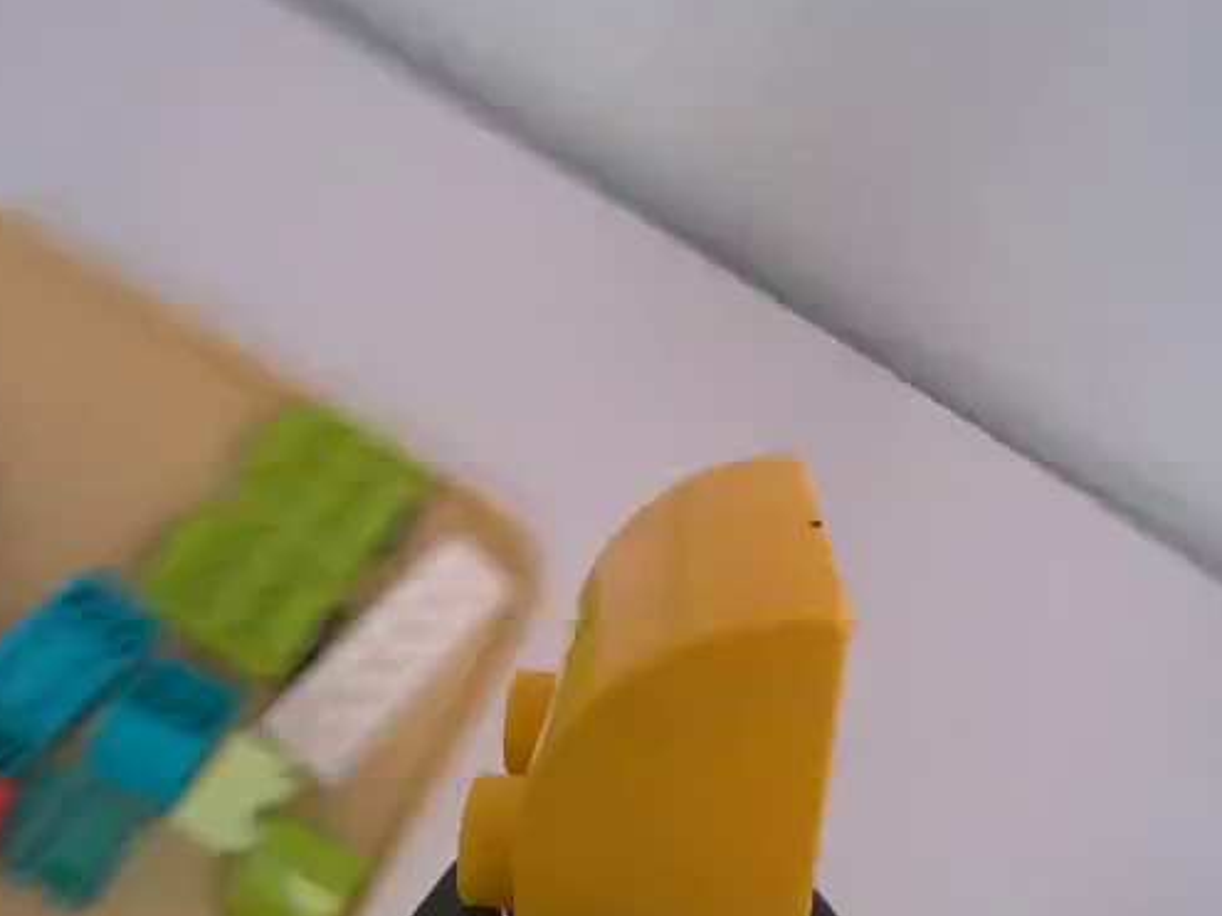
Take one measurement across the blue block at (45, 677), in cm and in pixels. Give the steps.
Real span ≈ 3.4 cm
Edge pixels: (8, 637), (82, 716)
Span in the image = √((82 − 8)² + (716 − 637)²) = 108 px
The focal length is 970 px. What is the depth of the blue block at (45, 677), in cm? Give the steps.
Distance = focal length × real span / span in the image = 970 × 3.4 / 108 = 30.5 cm
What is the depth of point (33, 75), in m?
0.388
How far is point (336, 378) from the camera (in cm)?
38.1
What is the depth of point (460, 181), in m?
0.434
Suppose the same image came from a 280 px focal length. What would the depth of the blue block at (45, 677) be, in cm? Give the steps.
Distance = focal length × real span / span in the image = 280 × 3.4 / 108 = 8.8 cm
